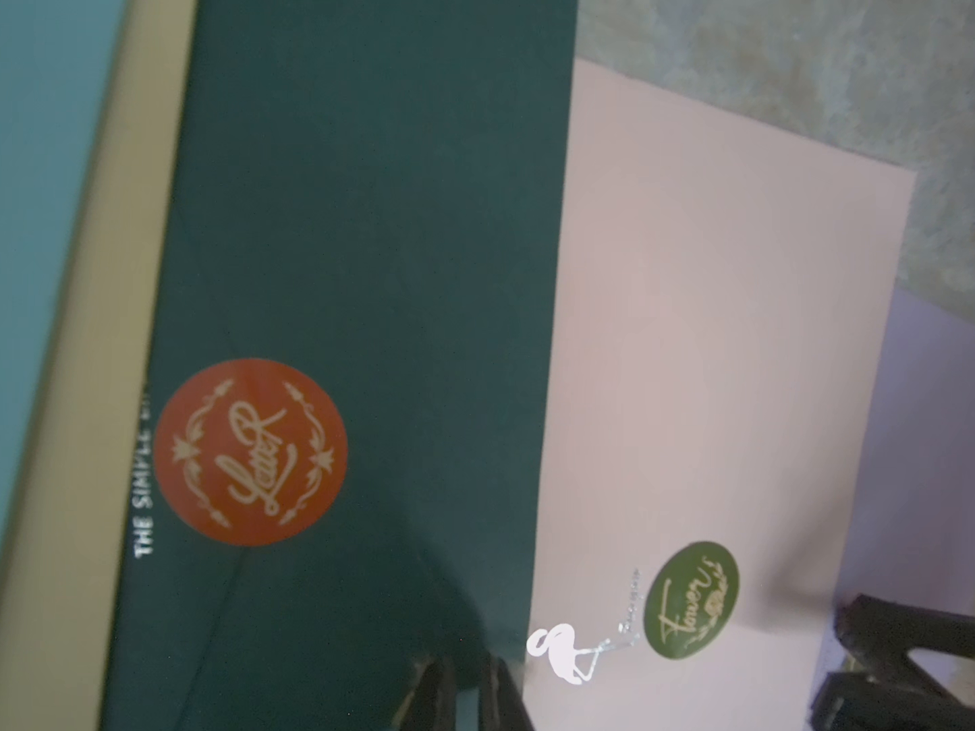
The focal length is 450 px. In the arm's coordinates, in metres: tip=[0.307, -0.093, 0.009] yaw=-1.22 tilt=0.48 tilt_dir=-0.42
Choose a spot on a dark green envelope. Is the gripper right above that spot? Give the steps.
Dark green envelope: at (330, 238)
Where the gripper would land: (473, 669)
Offset right in the image ≈ -0.025 m
Offset up in the image ≈ 0.080 m
Image right, in the arm's axes = (cos(yaw), sin(yaw)) = (cos(-1.22), sin(-1.22)) = (0.344, -0.939)
Image up, in the arm's axes = (-sin(yaw), cos(yaw)) = (0.939, 0.344)
Move = offset right × image right + offset up × image up = -0.025 × (0.344, -0.939) + 0.080 × (0.939, 0.344) = (0.067, 0.051) m
New position = tip + move = (0.307, -0.093) + (0.067, 0.051) = (0.374, -0.042) m
Distance to move = √(0.067² + 0.051²) = 0.084 m
Lined up (within 0.02 m)? 0.084 ≥ 0.02, so no
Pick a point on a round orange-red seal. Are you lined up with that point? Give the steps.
Round orange-red seal: at (250, 452)
Where the gripper would land: (473, 669)
Offset right in the image ≈ -0.039 m
Offset up in the image ≈ 0.047 m
Image right, in the arm's axes = (cos(yaw), sin(yaw)) = (cos(-1.22), sin(-1.22)) = (0.344, -0.939)
Image up, in the arm's axes = (-sin(yaw), cos(yaw)) = (0.939, 0.344)
Move = offset right × image right + offset up × image up = -0.039 × (0.344, -0.939) + 0.047 × (0.939, 0.344) = (0.031, 0.053) m
New position = tip + move = (0.307, -0.093) + (0.031, 0.053) = (0.338, -0.040) m
Distance to move = √(0.031² + 0.053²) = 0.061 m
Lined up (within 0.02 m)? 0.061 ≥ 0.02, so no
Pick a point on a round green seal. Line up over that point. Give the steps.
Round green seal: at (689, 601)
Where the gripper would land: (473, 669)
Offset right in the image ≈ 0.059 m
Offset up in the image ≈ 0.002 m
Image right, in the arm's axes = (cos(yaw), sin(yaw)) = (cos(-1.22), sin(-1.22)) = (0.344, -0.939)
Image up, in the arm's axes = (-sin(yaw), cos(yaw)) = (0.939, 0.344)
Move = offset right × image right + offset up × image up = 0.059 × (0.344, -0.939) + 0.002 × (0.939, 0.344) = (0.022, -0.055) m
New position = tip + move = (0.307, -0.093) + (0.022, -0.055) = (0.329, -0.148) m
Distance to move = √(0.022² + (-0.055)²) = 0.059 m
Lined up to begin with (within 0.02 m)? 0.059 ≥ 0.02, so no
